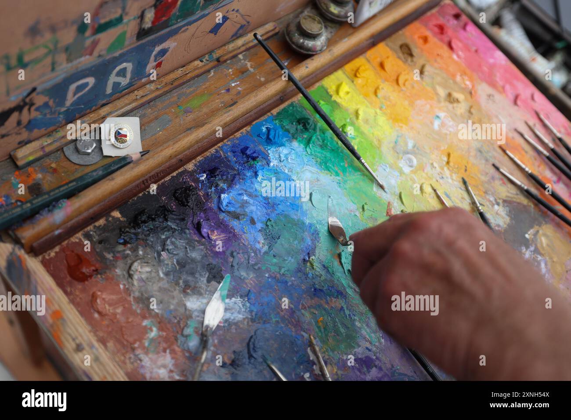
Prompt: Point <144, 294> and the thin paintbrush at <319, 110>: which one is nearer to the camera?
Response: point <144, 294>

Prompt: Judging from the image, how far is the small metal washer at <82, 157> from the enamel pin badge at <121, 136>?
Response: about 3.7 cm

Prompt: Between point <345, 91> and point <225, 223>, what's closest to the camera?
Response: point <225, 223>

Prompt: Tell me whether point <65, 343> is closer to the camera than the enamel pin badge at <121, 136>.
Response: yes

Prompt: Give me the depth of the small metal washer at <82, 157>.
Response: about 57.4 cm

